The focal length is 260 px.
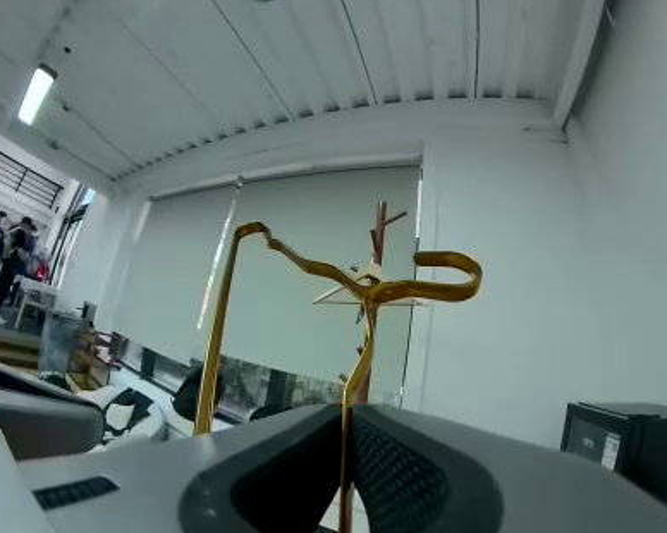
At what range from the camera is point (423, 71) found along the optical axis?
4.718 ft

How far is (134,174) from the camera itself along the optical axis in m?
3.232

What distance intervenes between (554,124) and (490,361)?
1572mm

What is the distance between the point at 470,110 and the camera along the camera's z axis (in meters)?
1.495

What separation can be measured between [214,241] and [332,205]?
4.050 feet

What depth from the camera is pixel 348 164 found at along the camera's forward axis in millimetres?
2018

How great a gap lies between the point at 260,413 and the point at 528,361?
1.509 metres

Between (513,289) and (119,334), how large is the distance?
3959 mm

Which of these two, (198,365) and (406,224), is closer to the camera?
(406,224)

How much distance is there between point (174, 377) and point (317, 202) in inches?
88.27

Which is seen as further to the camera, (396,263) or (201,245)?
(201,245)

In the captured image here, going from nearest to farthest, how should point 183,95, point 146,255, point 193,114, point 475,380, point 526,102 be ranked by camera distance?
1. point 475,380
2. point 526,102
3. point 183,95
4. point 193,114
5. point 146,255

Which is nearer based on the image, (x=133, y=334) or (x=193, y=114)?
(x=193, y=114)

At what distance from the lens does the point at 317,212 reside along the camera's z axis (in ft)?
6.610

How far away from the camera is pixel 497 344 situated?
1096 millimetres

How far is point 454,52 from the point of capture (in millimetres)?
1241

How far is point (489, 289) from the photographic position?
1.197 meters

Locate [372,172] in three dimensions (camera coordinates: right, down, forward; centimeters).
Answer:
(29.6, -73.2, 195.3)

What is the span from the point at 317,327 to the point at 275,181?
4.611 ft

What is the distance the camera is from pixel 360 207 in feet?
6.181

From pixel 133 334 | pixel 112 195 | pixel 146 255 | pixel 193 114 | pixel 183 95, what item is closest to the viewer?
pixel 183 95

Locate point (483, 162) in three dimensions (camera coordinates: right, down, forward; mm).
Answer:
(931, -663, 1429)

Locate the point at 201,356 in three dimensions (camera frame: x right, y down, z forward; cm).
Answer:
(-114.0, 76.5, 203.7)
